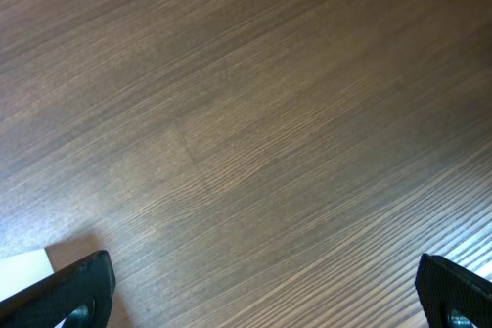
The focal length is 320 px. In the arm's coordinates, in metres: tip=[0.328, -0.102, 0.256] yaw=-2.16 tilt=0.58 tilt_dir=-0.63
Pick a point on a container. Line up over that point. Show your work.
Container: at (7, 275)
Spot straight below the gripper: (267, 217)
Gap right in the picture ≈ -0.243 m
Gap up in the picture ≈ -0.052 m
Picture right, in the arm's axes = (cos(yaw), sin(yaw)) = (cos(-2.16), sin(-2.16)) = (-0.556, -0.831)
Picture up, in the arm's axes = (-sin(yaw), cos(yaw)) = (0.831, -0.556)
Move = gap right * picture right + gap up * picture up = -0.243 * (-0.556, -0.831) + (-0.052) * (0.831, -0.556) = (0.092, 0.231) m
Goal = tip + move = (0.328, -0.102) + (0.092, 0.231) = (0.420, 0.129) m
Distance to move = sqrt(0.092^2 + 0.231^2) = 0.249 m
Lined up before the move (within 0.02 m)? 0.249 >= 0.02, so no
